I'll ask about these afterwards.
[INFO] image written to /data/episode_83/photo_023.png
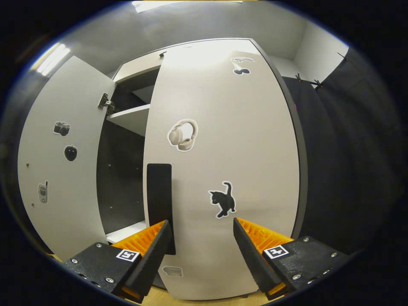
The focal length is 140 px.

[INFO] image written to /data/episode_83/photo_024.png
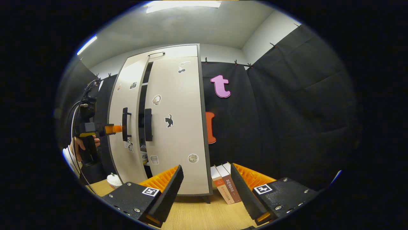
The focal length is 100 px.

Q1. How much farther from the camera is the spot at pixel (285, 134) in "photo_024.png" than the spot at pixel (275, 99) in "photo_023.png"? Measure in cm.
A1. 38.2 centimeters

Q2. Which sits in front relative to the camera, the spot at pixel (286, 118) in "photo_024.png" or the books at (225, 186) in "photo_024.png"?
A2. the books at (225, 186) in "photo_024.png"

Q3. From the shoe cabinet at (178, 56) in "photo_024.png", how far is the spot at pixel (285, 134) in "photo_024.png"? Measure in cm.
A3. roughly 96.6 centimeters

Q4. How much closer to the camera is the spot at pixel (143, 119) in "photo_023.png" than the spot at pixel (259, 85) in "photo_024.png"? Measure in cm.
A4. 52.4 centimeters

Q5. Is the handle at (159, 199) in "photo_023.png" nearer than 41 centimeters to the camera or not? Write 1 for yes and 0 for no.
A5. 1

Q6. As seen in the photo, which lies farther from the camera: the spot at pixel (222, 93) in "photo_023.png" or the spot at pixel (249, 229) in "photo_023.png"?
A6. the spot at pixel (222, 93) in "photo_023.png"

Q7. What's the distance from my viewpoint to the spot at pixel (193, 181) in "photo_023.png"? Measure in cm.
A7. roughly 20.9 centimeters

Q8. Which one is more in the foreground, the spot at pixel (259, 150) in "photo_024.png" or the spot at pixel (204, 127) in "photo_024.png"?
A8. the spot at pixel (204, 127) in "photo_024.png"

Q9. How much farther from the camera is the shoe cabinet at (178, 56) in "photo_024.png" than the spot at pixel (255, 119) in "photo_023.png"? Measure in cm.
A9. 26.1 centimeters

